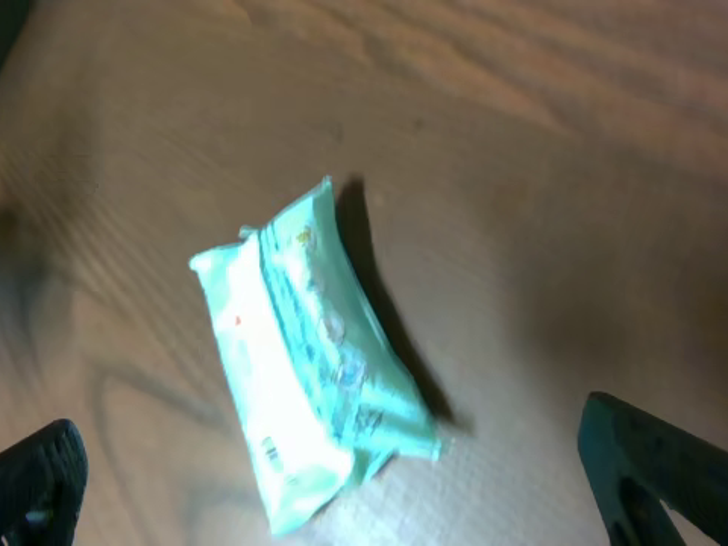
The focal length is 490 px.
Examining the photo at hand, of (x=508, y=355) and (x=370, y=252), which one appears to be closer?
(x=508, y=355)

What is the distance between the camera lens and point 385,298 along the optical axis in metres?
0.203

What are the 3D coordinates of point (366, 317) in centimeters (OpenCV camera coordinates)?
(0.0, 1.7, 19.0)

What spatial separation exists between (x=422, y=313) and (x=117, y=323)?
181 millimetres

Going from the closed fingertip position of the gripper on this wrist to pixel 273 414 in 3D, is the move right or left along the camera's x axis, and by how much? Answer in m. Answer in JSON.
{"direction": "left", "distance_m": 0.026}

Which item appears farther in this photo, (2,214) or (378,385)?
(2,214)

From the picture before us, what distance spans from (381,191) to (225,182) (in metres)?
0.090

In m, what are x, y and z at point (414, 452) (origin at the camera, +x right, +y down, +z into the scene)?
(0.019, 0.067, 0.187)

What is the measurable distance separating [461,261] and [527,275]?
0.024m

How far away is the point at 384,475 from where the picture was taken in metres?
0.192

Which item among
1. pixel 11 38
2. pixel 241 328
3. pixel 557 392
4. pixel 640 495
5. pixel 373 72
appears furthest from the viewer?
pixel 11 38

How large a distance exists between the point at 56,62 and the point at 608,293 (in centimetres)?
39.2

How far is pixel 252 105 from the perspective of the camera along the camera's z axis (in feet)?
0.828

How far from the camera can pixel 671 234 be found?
16.6 cm

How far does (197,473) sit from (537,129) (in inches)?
8.35

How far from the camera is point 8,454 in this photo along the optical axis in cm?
7.3

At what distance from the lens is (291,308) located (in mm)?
187

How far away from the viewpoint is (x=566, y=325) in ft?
0.571

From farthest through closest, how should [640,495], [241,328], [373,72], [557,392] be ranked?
[373,72], [241,328], [557,392], [640,495]

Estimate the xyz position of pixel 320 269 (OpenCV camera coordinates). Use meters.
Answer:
(-0.017, -0.001, 0.188)

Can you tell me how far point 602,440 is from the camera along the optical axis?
9.2 centimetres

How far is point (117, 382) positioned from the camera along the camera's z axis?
263 millimetres

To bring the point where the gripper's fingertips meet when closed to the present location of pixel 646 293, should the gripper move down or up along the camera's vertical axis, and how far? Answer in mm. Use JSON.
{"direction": "up", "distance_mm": 28}

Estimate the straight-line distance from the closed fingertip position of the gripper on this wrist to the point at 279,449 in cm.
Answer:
10.3

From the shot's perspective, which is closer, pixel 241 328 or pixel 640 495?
pixel 640 495

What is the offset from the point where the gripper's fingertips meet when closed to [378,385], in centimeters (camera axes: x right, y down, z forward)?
(1.4, 0.6, 8.4)
